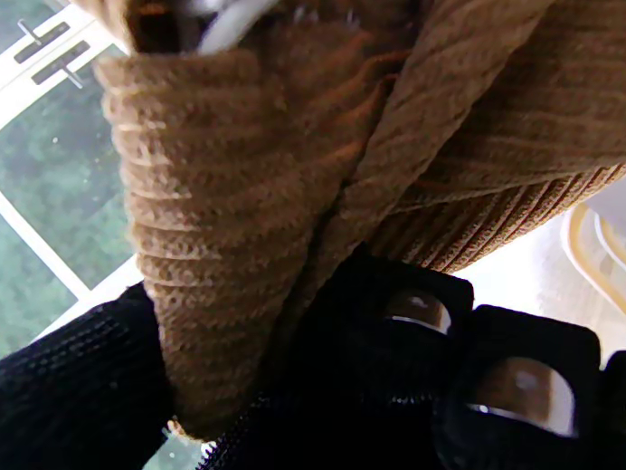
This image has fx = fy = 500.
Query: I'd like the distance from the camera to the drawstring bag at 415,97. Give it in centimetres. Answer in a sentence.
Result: In camera coordinates, the drawstring bag at 415,97 has a depth of 8.9 cm.
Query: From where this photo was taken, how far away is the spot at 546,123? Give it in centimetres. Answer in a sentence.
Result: From the lens, the spot at 546,123 is about 10.6 cm away.
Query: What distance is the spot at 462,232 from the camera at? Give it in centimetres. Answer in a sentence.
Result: The spot at 462,232 sits 13.1 cm from the camera.
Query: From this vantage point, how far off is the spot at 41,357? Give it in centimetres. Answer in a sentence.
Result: From the viewpoint of this photo, the spot at 41,357 is 9.1 cm away.
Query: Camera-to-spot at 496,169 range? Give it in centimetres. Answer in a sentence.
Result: Along the camera's viewing axis, the spot at 496,169 is 11.1 cm out.
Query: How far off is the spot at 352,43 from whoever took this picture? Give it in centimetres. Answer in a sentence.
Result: Along the camera's viewing axis, the spot at 352,43 is 8.8 cm out.
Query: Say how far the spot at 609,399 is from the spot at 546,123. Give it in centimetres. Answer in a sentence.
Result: A string stretched from the spot at 609,399 to the spot at 546,123 would measure 5.8 cm.
